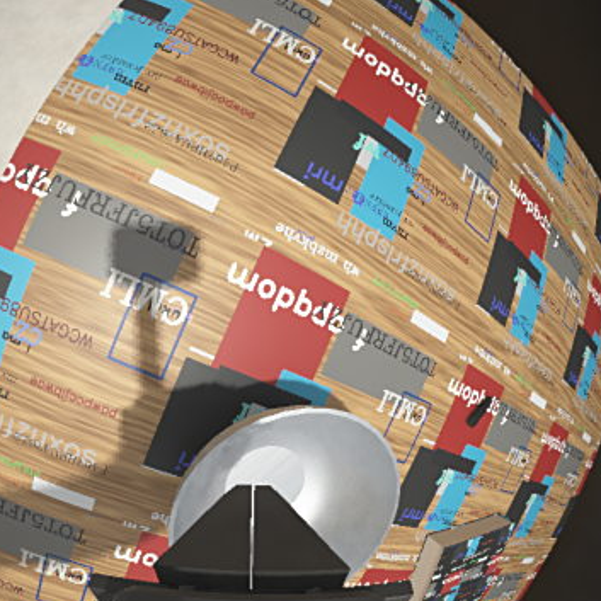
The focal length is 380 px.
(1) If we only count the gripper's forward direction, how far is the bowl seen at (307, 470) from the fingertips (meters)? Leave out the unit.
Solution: 0.121
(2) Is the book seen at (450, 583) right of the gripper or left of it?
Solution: right
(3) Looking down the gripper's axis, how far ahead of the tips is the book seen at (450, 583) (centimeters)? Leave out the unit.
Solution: 8.6
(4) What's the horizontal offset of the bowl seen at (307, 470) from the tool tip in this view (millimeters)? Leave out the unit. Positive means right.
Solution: 40
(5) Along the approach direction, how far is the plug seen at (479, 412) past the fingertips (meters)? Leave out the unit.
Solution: 0.181
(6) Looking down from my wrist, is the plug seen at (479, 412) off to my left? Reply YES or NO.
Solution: NO
